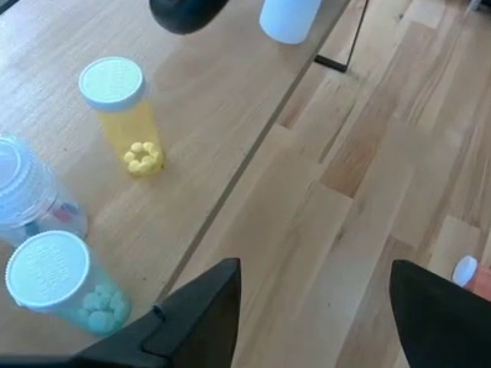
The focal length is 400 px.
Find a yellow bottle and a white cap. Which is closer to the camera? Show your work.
Yellow bottle: pixel (113, 84), depth ≈ 16.7 cm
White cap: pixel (46, 274), depth ≈ 12.9 cm
Comparison: 12.9 < 16.7
Closer: white cap
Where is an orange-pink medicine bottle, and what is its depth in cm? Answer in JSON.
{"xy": [475, 278], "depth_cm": 35.5}
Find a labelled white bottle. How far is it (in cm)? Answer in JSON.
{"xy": [297, 4], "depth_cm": 24.8}
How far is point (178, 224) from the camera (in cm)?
20.6
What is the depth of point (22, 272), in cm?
12.9
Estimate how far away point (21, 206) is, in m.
0.152
